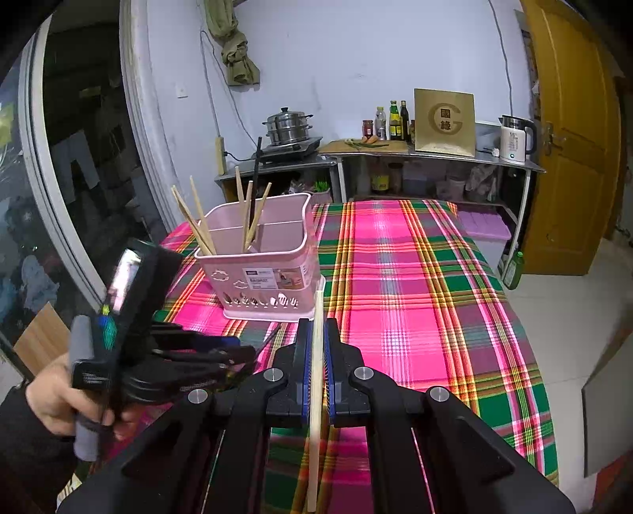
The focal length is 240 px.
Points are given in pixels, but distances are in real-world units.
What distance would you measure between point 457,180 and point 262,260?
1.431 meters

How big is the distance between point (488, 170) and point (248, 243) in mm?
1395

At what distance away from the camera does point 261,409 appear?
0.207 feet

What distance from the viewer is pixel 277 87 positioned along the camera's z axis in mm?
1313

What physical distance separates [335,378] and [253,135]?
184.9 cm

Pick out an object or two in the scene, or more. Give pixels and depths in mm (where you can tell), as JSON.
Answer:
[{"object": "wooden chopstick", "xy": [315, 388]}, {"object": "plaid tablecloth", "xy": [415, 297], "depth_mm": 315}, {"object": "metal shelf", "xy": [435, 154], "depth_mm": 935}, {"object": "basket", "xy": [260, 269], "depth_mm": 275}, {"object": "yellow door", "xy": [570, 138]}]

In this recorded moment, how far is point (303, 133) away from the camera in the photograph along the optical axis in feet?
4.076

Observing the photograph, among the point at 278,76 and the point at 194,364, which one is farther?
the point at 278,76

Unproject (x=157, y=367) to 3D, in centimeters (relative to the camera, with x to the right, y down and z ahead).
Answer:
(-10.4, 6.7, 12.6)

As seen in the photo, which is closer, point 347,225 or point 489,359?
point 489,359

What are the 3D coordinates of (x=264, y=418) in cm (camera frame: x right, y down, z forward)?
(-1.5, 4.6, 6.2)

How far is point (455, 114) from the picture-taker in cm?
78.8

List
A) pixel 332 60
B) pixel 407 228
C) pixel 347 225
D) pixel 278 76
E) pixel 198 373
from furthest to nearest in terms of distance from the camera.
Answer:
1. pixel 278 76
2. pixel 332 60
3. pixel 347 225
4. pixel 407 228
5. pixel 198 373

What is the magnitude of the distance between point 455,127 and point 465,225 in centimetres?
54.8

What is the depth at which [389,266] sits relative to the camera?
1.243 ft

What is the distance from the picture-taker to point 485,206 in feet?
4.078

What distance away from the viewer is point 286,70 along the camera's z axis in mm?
1227

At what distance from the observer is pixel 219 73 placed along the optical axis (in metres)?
1.105
